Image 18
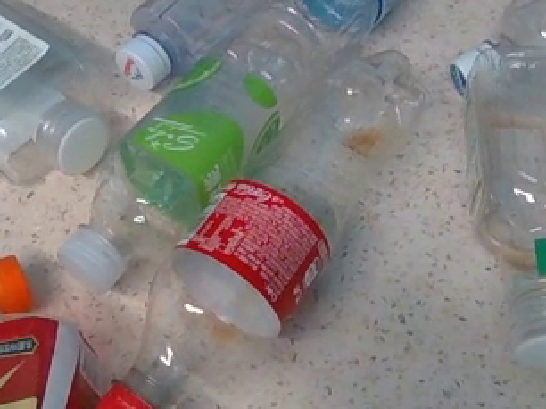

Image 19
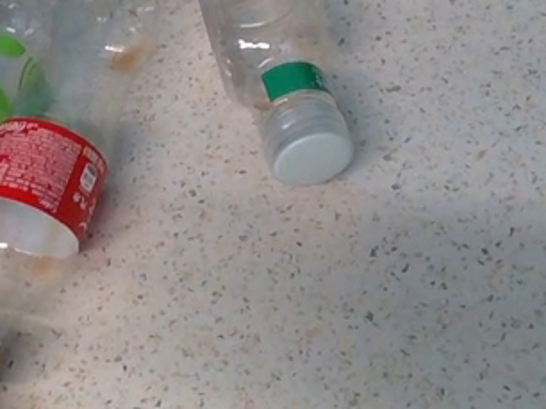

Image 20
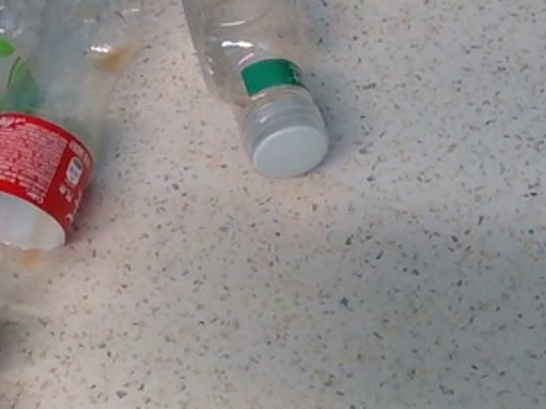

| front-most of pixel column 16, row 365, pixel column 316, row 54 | pixel column 16, row 365 |
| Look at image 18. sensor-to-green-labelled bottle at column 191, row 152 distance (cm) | 35 |
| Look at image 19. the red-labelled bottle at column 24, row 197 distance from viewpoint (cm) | 31 |
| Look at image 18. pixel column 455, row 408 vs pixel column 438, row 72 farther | pixel column 438, row 72 |
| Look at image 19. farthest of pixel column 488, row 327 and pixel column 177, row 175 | pixel column 177, row 175 |
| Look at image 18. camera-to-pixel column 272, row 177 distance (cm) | 39 |
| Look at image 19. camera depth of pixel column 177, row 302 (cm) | 34 |
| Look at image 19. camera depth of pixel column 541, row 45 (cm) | 38 |
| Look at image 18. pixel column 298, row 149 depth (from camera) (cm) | 41 |
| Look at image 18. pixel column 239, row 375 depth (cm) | 34 |
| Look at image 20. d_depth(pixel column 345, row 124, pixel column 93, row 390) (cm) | 6 |
